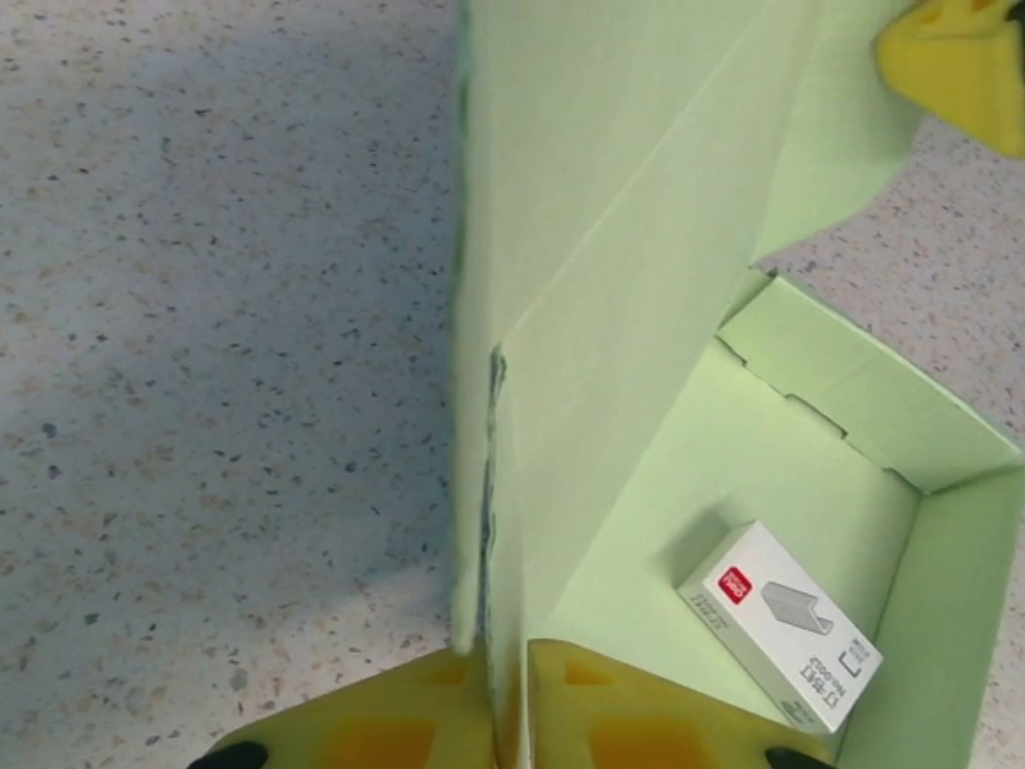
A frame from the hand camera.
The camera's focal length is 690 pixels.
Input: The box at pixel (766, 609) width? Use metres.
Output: ~0.033 metres
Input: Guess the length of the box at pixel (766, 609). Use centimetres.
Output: ~5.7 centimetres
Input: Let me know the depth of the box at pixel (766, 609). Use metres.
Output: ~0.198 metres
